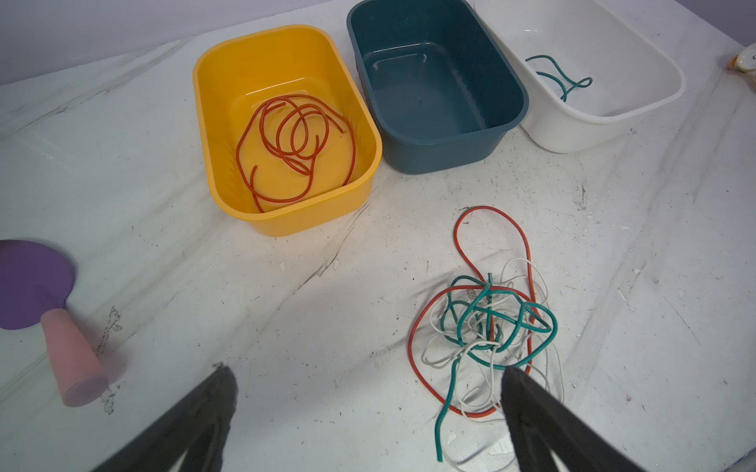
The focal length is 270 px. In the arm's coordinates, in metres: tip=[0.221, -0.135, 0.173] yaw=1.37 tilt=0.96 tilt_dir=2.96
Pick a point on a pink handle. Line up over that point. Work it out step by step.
Pink handle: pixel (77, 367)
Spot straight below the gripper: (373, 384)
Offset right in the picture ≈ -0.233 m
Offset up in the picture ≈ 0.013 m
Picture right, in the arm's axes = (cos(yaw), sin(yaw)) = (cos(1.37), sin(1.37)) = (0.199, 0.980)
Picture up, in the arm's axes = (-sin(yaw), cos(yaw)) = (-0.980, 0.199)
Move = offset right × picture right + offset up × picture up = -0.233 × (0.199, 0.980) + 0.013 × (-0.980, 0.199) = (-0.059, -0.226) m
New position = tip + move = (0.221, -0.135) + (-0.059, -0.226) = (0.162, -0.361) m
Length of the move = √((-0.059)² + (-0.226)²) = 0.234 m
Lined up before moving (within 0.02 m)? 0.234 ≥ 0.02, so no
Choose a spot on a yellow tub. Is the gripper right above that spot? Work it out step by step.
Yellow tub: pixel (261, 66)
Spot straight below the gripper: (373, 384)
Offset right in the picture ≈ -0.142 m
Offset up in the picture ≈ 0.347 m
Picture right, in the arm's axes = (cos(yaw), sin(yaw)) = (cos(1.37), sin(1.37)) = (0.199, 0.980)
Picture up, in the arm's axes = (-sin(yaw), cos(yaw)) = (-0.980, 0.199)
Move = offset right × picture right + offset up × picture up = -0.142 × (0.199, 0.980) + 0.347 × (-0.980, 0.199) = (-0.368, -0.070) m
New position = tip + move = (0.221, -0.135) + (-0.368, -0.070) = (-0.147, -0.205) m
Length of the move = √((-0.368)² + (-0.070)²) = 0.375 m
Lined up (within 0.02 m)? 0.375 ≥ 0.02, so no
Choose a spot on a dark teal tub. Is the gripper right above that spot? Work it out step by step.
Dark teal tub: pixel (445, 91)
Spot straight below the gripper: (373, 384)
Offset right in the picture ≈ 0.106 m
Offset up in the picture ≈ 0.338 m
Picture right, in the arm's axes = (cos(yaw), sin(yaw)) = (cos(1.37), sin(1.37)) = (0.199, 0.980)
Picture up, in the arm's axes = (-sin(yaw), cos(yaw)) = (-0.980, 0.199)
Move = offset right × picture right + offset up × picture up = 0.106 × (0.199, 0.980) + 0.338 × (-0.980, 0.199) = (-0.310, 0.171) m
New position = tip + move = (0.221, -0.135) + (-0.310, 0.171) = (-0.089, 0.036) m
Length of the move = √((-0.310)² + 0.171²) = 0.354 m
Lined up (within 0.02 m)? 0.354 ≥ 0.02, so no
